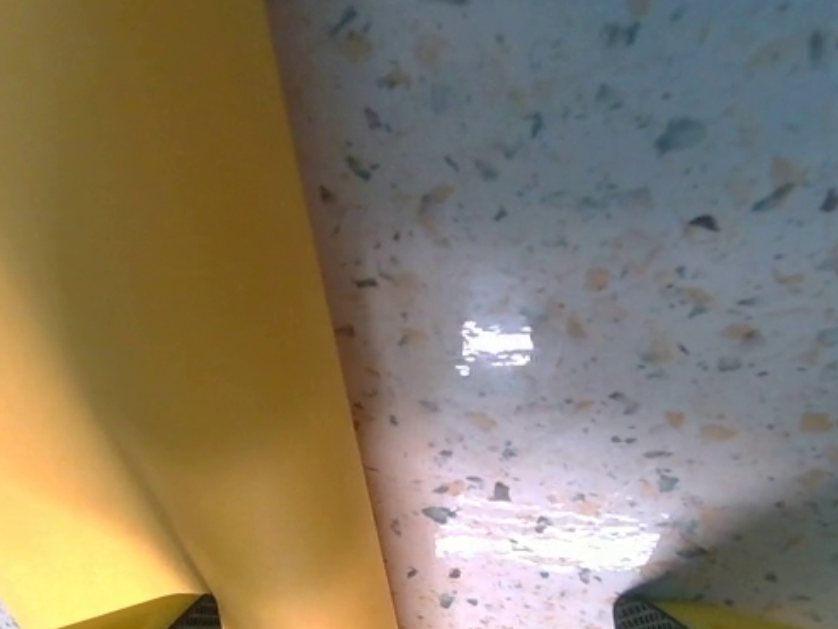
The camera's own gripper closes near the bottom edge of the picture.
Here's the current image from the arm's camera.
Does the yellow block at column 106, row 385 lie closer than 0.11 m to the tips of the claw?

Yes

